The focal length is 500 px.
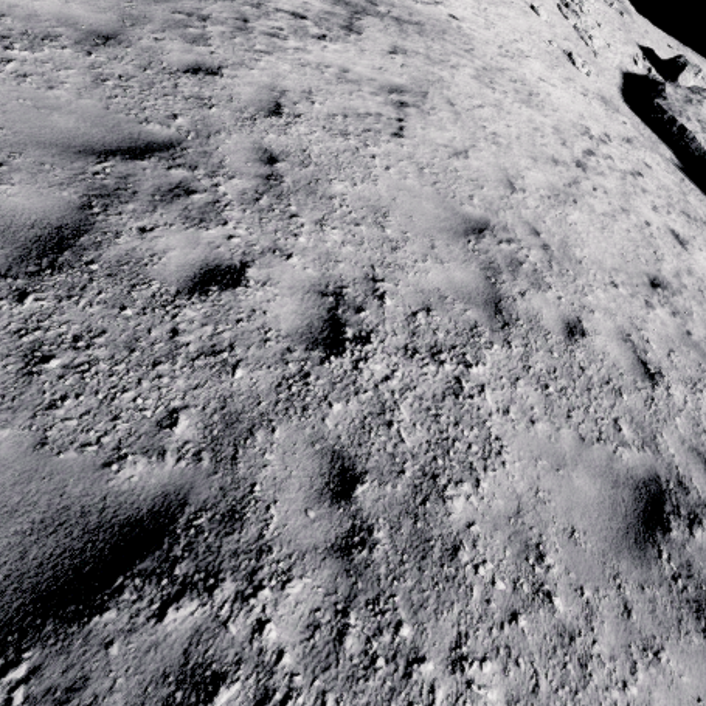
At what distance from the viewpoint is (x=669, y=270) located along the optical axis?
952cm

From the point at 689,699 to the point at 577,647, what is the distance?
79 centimetres

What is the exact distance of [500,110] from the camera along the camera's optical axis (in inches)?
460

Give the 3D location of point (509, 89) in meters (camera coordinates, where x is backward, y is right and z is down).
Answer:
(-13.98, 4.51, -7.52)

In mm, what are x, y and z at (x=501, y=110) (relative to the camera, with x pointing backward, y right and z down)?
(-11762, 3608, -5798)

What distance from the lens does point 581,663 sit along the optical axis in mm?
2804

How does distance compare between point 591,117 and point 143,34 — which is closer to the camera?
point 143,34

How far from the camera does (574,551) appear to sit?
3405 mm

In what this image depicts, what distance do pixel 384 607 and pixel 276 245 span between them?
328 cm

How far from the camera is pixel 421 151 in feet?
25.6

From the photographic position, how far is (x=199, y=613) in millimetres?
2397

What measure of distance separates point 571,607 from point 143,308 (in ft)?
11.7

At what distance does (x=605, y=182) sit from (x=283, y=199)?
10244 mm

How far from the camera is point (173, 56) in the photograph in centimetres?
671

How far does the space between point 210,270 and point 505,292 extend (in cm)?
337

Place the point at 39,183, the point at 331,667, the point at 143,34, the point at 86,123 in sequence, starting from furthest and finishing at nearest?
the point at 143,34, the point at 86,123, the point at 39,183, the point at 331,667

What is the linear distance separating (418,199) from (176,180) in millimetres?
3100

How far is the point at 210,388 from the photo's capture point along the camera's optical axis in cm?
341

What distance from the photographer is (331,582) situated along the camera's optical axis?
2688mm

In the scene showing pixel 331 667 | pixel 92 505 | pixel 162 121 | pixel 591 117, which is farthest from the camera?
pixel 591 117

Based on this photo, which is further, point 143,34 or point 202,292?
point 143,34

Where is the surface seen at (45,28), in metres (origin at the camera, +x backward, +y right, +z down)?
(-6.11, -3.51, -3.73)

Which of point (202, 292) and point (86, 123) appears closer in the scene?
point (202, 292)
